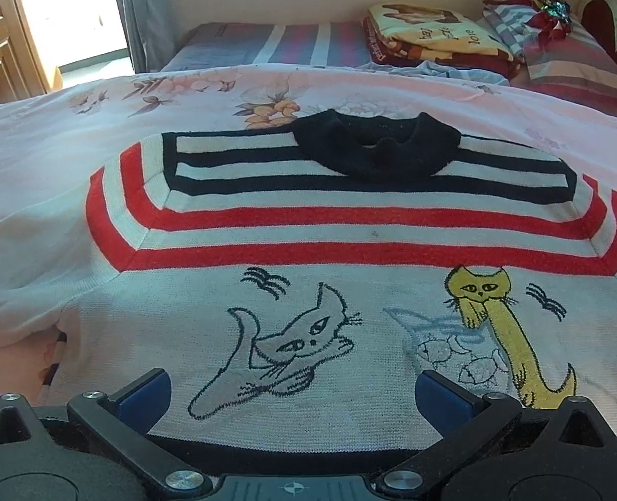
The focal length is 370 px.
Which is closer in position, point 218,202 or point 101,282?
point 101,282

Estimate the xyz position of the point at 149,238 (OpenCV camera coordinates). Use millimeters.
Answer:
(-117, -10, 259)

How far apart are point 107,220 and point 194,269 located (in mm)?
98

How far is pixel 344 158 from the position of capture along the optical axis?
12.48 inches

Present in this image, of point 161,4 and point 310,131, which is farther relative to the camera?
point 161,4

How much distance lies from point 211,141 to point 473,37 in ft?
4.01

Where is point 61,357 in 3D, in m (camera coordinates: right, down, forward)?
(-0.162, 0.067, 0.197)

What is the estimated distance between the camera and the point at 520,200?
285 mm

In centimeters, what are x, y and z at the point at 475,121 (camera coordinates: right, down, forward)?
(18.4, -14.5, 36.6)

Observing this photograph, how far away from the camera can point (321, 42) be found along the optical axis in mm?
1355

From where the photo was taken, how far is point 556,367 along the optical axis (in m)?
0.19

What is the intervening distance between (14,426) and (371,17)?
68.01 inches

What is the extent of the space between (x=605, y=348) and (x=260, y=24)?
6.145 feet

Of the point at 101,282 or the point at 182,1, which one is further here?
the point at 182,1

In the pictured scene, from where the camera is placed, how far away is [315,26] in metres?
1.52

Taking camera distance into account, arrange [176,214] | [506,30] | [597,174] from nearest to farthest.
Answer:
1. [176,214]
2. [597,174]
3. [506,30]

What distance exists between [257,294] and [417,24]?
1411mm

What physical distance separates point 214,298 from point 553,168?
0.33 metres

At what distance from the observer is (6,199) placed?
0.32 m

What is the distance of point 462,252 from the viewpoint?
0.817ft

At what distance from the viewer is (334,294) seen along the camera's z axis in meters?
0.23

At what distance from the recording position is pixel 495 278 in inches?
9.20

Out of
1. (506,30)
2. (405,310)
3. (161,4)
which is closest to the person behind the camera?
(405,310)
